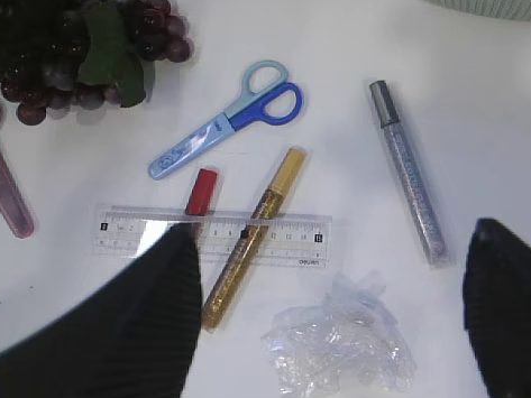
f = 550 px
**What about the ruler near (214, 234), within 0.65 m of the jaw tips? (yes/no)**
yes

